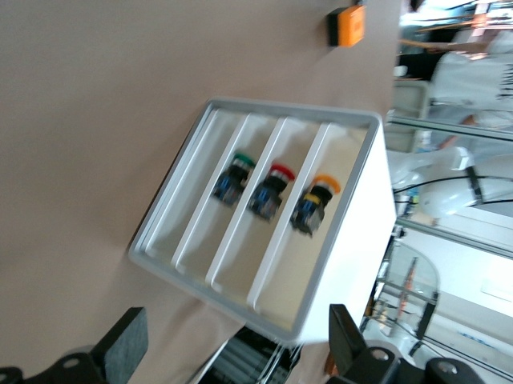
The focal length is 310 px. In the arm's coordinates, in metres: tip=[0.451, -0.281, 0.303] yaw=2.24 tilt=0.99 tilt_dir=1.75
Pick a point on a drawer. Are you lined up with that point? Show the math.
Drawer: at (353, 180)
Going straight down, the gripper lands at: (16, 176)
Offset right in the image ≈ 0.232 m
Offset up in the image ≈ -0.020 m
Image right, in the arm's axes = (cos(yaw), sin(yaw)) = (cos(2.24), sin(2.24)) = (-0.620, 0.784)
Image up, in the arm's axes = (-sin(yaw), cos(yaw)) = (-0.784, -0.620)
Move = offset right × image right + offset up × image up = 0.232 × (-0.620, 0.784) + (-0.020) × (-0.784, -0.620) = (-0.128, 0.194) m
Goal = tip + move = (0.451, -0.281) + (-0.128, 0.194) = (0.323, -0.087) m
Length of the move = √((-0.128)² + 0.194²) = 0.232 m
Lined up (within 0.02 m)? 0.232 ≥ 0.02, so no
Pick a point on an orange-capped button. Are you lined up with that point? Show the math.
Orange-capped button: at (315, 203)
Going straight down, the gripper lands at: (16, 176)
Offset right in the image ≈ 0.227 m
Offset up in the image ≈ -0.062 m
Image right, in the arm's axes = (cos(yaw), sin(yaw)) = (cos(2.24), sin(2.24)) = (-0.620, 0.784)
Image up, in the arm's axes = (-sin(yaw), cos(yaw)) = (-0.784, -0.620)
Move = offset right × image right + offset up × image up = 0.227 × (-0.620, 0.784) + (-0.062) × (-0.784, -0.620) = (-0.092, 0.216) m
Goal = tip + move = (0.451, -0.281) + (-0.092, 0.216) = (0.359, -0.065) m
Length of the move = √((-0.092)² + 0.216²) = 0.235 m
Lined up (within 0.02 m)? 0.235 ≥ 0.02, so no
